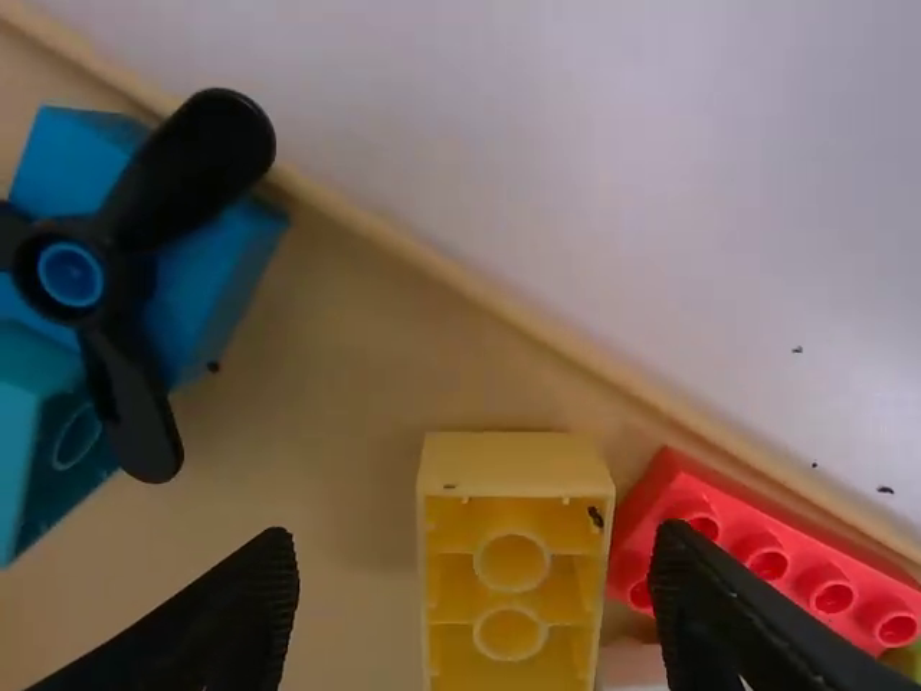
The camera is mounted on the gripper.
Q1. Does the tan tray at column 338, row 434 appear on the left or right relative to the tool tip?
A1. left

Q2. Question for the scene: gripper goes 4 cm ahead in its facing direction — is the tan tray at column 338, row 434 still beyond it? Yes or no?
A2. No

Q3. State the gripper-frame displacement from the fingertips to the upturned yellow plastic block at column 517, row 464. Give it in centimeters.
A3. 0.7 right, 1.1 up, 1.0 forward

